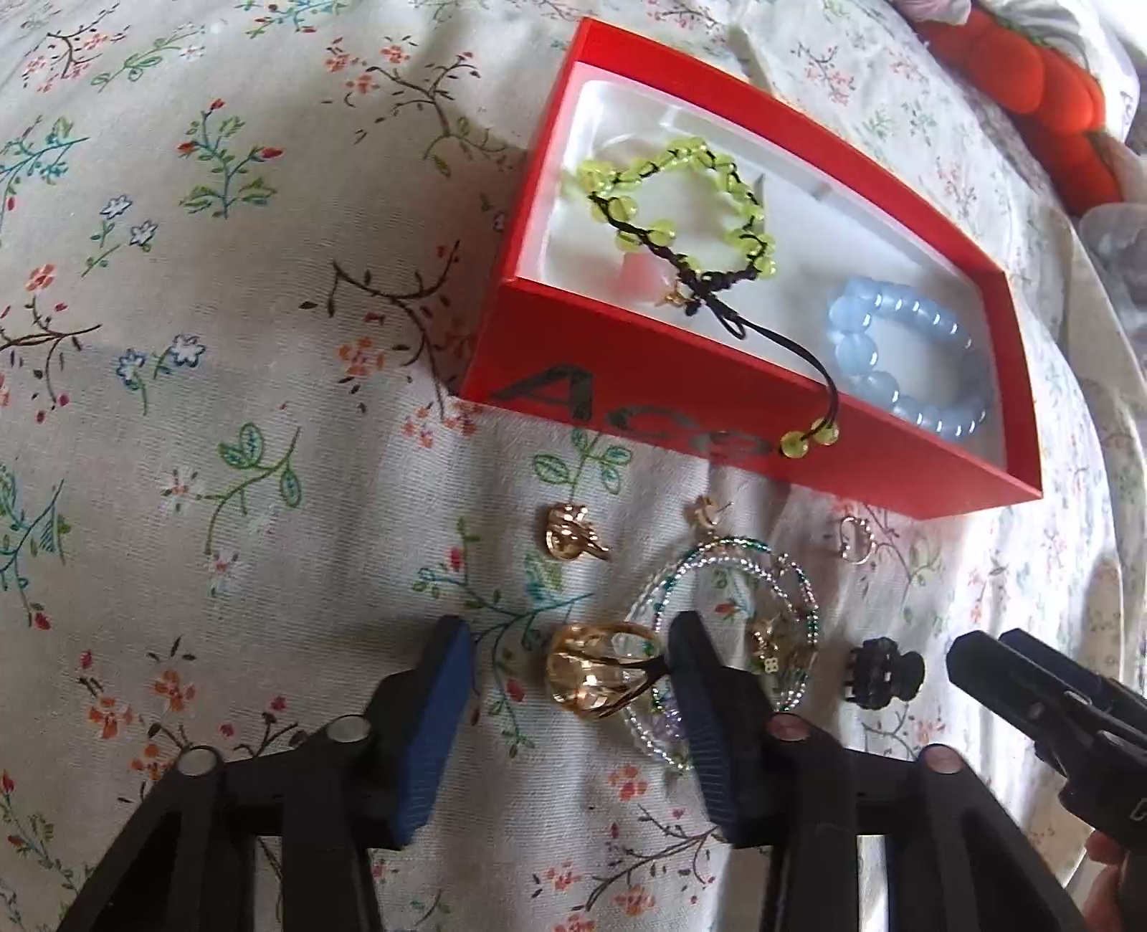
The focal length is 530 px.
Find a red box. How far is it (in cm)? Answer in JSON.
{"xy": [555, 354], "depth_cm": 9.8}
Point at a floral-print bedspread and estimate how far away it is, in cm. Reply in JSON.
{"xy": [252, 205], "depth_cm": 10.7}
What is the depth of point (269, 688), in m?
0.097
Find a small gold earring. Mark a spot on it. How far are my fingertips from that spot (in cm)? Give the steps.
Where the fingertips would meet: at (574, 620), depth: about 13.1 cm
Small gold earring: at (571, 535), depth: about 13.0 cm
Ahead = object depth - fingertip depth = 13.0 - 13.1 = -0.1 cm
Right of the fingertips: about -0.1 cm
Down from the fingertips: about -2.2 cm
Straight-line distance = sqrt(ahead^2 + right^2 + down^2) = sqrt((-0.1)^2 + (-0.1)^2 + (-2.2)^2) = 2.2 cm
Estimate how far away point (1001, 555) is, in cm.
20.5
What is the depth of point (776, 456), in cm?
13.5
